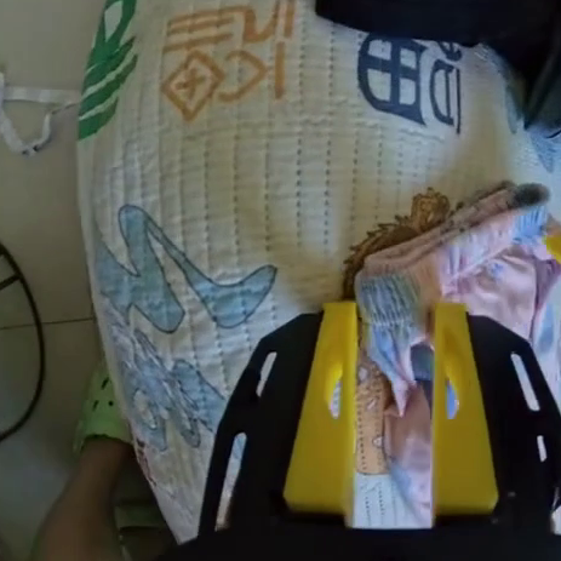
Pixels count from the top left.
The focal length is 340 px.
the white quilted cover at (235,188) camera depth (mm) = 128
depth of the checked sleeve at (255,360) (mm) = Not in this picture
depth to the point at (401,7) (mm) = 102
